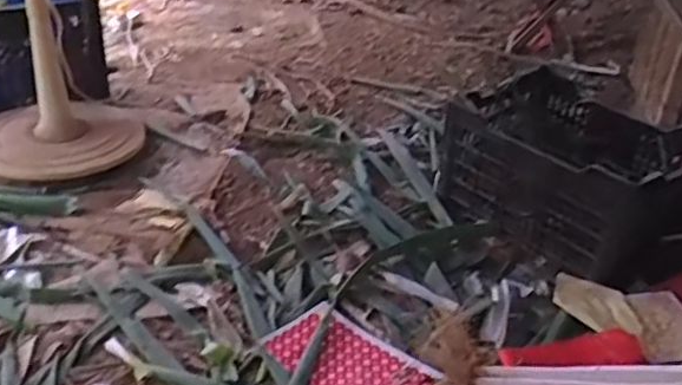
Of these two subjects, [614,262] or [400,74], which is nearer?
[614,262]

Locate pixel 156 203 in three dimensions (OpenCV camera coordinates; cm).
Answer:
(-40.0, 2.4, 155.3)

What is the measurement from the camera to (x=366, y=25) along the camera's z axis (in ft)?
9.056

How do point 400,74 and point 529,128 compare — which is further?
point 400,74

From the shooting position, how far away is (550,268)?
1.462 m

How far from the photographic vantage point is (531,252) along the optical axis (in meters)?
1.495

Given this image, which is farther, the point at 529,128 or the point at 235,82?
the point at 235,82

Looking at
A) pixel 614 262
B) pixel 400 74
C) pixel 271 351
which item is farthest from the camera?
pixel 400 74

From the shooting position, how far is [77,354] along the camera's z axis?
3.883ft

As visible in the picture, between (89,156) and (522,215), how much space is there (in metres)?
0.940

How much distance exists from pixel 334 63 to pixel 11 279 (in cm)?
138.7

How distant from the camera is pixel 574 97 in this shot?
1.726 m

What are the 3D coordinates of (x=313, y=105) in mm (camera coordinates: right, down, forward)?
(-80, -251, 2065)

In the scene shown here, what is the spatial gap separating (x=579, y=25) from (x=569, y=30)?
0.048 m

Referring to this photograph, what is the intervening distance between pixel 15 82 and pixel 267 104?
64.3 cm

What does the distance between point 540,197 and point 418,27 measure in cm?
136.0

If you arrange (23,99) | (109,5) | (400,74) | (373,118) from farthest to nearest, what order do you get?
(109,5) → (400,74) → (373,118) → (23,99)

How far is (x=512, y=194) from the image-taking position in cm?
148.6

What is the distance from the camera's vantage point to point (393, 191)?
1.655 meters

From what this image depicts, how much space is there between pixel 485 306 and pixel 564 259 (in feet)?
0.755

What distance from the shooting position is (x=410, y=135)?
1.914 m

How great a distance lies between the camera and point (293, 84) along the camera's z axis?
7.313 ft

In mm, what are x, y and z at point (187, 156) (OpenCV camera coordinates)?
(-372, -87, 1733)
